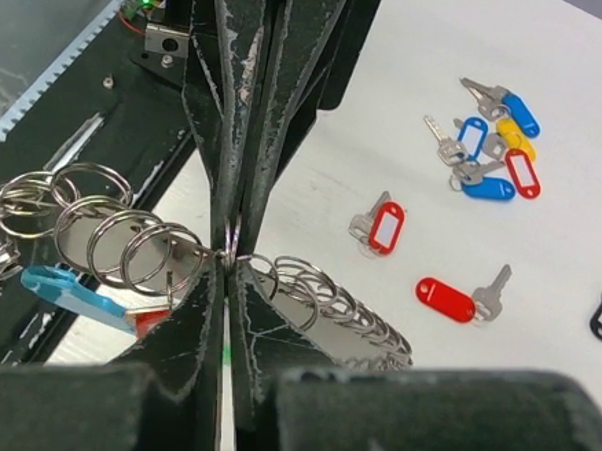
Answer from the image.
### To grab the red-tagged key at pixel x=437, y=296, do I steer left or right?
The answer is right.

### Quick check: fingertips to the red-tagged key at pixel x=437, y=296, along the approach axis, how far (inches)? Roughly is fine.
5 inches from the fingertips.

